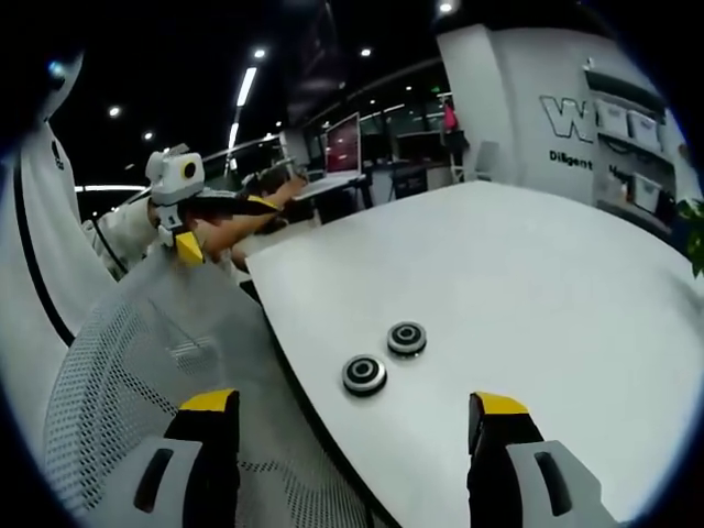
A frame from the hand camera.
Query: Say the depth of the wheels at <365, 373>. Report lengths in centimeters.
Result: approx. 20.7 cm
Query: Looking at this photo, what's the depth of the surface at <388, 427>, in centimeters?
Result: approx. 17.2 cm
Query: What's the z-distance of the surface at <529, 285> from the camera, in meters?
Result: approx. 0.285 m
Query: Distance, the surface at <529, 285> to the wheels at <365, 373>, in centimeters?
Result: approx. 28.1 cm
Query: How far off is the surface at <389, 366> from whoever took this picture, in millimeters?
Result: approx. 230 mm
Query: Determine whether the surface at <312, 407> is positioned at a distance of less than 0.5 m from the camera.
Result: yes
